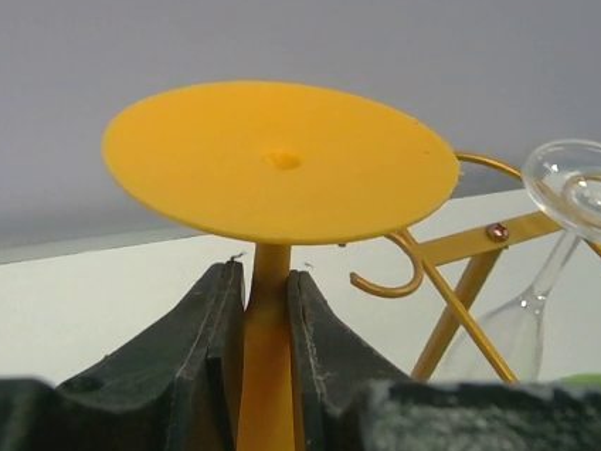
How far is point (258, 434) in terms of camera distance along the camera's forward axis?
136 millimetres

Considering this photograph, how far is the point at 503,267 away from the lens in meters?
0.698

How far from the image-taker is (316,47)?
22.12 inches

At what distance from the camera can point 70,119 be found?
1.728 feet

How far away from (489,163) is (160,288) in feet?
1.368

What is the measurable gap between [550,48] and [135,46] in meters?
0.496

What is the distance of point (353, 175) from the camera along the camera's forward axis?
11.7 centimetres

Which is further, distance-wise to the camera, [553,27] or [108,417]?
[553,27]

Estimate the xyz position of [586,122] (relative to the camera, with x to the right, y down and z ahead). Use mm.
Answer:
(417, -150, 812)

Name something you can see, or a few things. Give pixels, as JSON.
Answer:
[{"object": "rack hook", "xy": [416, 281]}]

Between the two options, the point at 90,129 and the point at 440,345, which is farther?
the point at 90,129

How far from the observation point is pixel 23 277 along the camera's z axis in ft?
1.874

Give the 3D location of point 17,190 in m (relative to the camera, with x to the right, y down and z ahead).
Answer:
(-0.294, -0.036, 0.566)

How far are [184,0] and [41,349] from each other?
1.137 ft

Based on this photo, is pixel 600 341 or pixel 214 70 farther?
pixel 600 341

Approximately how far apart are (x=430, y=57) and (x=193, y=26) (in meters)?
0.273

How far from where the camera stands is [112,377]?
7.5 cm

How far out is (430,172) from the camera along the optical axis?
0.119 metres
